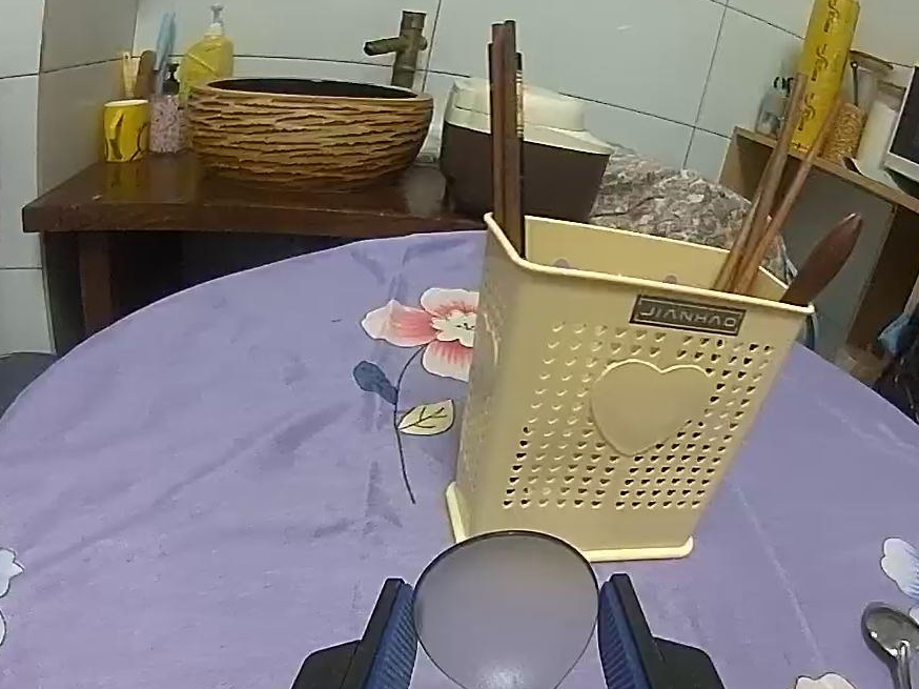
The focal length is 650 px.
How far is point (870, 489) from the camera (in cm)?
44.4
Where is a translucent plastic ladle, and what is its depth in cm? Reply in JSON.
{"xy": [509, 605], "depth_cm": 11.6}
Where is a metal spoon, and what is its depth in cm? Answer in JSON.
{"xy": [889, 628], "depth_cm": 32.2}
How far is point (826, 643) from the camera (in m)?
0.307
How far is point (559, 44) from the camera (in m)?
1.130
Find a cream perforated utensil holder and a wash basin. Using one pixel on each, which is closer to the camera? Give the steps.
Cream perforated utensil holder: at (620, 382), depth: about 26.5 cm
Wash basin: at (317, 135), depth: about 75.7 cm
Depths: 26.5 < 75.7
Closer: cream perforated utensil holder
